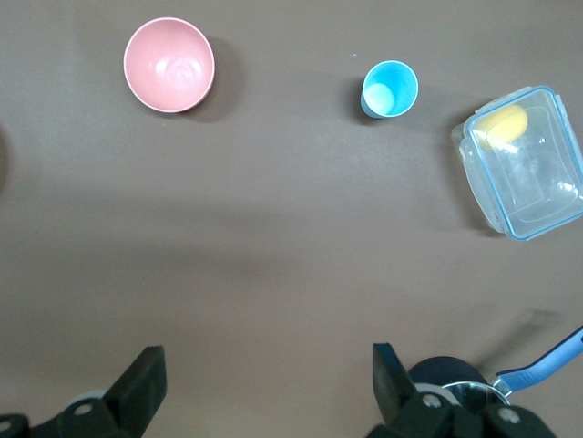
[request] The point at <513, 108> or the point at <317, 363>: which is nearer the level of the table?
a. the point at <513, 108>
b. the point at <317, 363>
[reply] b
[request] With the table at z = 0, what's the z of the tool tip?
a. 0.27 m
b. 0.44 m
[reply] b
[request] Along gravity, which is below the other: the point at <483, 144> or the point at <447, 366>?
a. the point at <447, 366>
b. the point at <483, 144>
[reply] a
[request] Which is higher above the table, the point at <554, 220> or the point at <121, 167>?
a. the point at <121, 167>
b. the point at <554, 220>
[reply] b
